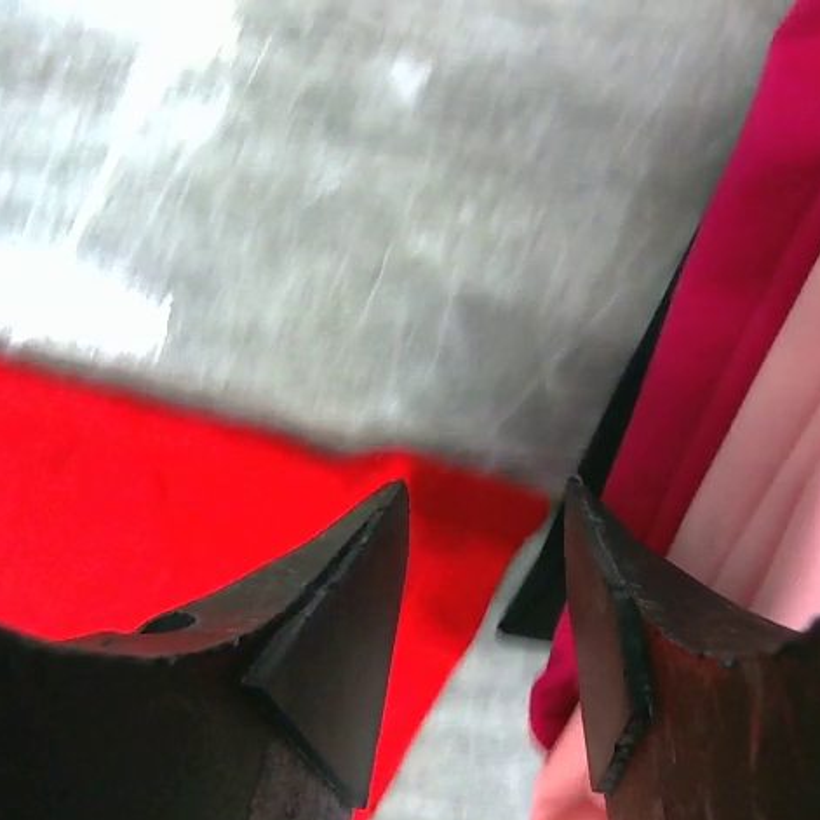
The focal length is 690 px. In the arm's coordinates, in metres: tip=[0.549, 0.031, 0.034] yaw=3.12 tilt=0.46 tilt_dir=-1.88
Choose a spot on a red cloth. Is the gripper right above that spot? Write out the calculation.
Red cloth: pixel (98, 509)
Spot straight below the gripper: (477, 465)
Error right in the image ≈ -0.087 m
Error up in the image ≈ -0.004 m
Image right, in the arm's axes = (cos(yaw), sin(yaw)) = (cos(3.12), sin(3.12)) = (-1.000, 0.022)
Image up, in the arm's axes = (-sin(yaw), cos(yaw)) = (-0.022, -1.000)
Move = error right · image right + error up · image up = -0.087 · (-1.000, 0.022) + (-0.004) · (-0.022, -1.000) = (0.087, 0.002) m
Goal = tip + move = (0.549, 0.031) + (0.087, 0.002) = (0.636, 0.033) m
Distance to move = √(0.087² + 0.002²) = 0.087 m
Lined up (within 0.02 m)? 0.087 ≥ 0.02, so no
